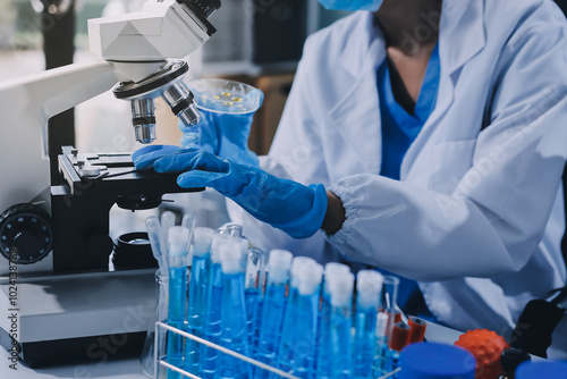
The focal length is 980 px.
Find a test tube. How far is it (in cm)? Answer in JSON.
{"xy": [197, 294], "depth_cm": 86.3}
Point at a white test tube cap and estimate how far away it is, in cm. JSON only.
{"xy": [369, 288], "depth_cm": 79.9}
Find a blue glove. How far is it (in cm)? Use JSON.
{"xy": [245, 187], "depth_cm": 101.0}
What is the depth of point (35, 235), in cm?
96.8
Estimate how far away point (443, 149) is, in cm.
119.3
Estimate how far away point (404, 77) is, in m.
1.328
